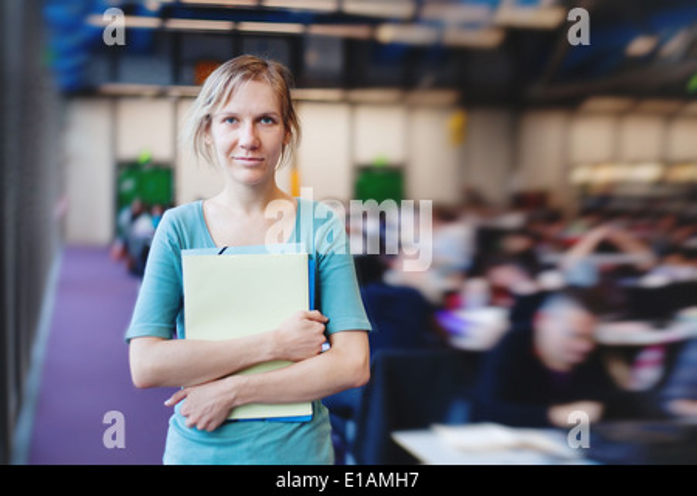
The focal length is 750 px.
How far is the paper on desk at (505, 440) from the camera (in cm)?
187.9
